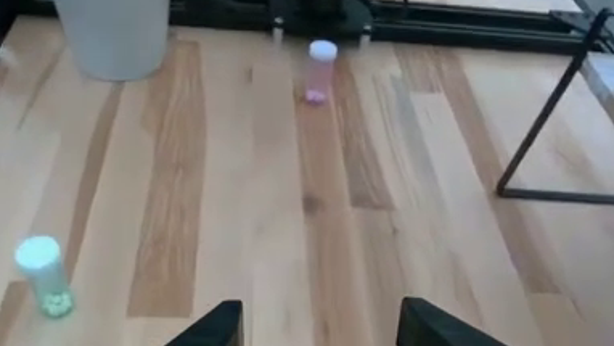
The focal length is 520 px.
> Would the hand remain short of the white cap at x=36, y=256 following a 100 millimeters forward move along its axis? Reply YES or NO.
YES.
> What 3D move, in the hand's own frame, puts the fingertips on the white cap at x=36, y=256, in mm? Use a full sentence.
The hand-frame displacement from the fingertips to the white cap at x=36, y=256 is 156 millimeters left, 70 millimeters down and 197 millimeters forward.
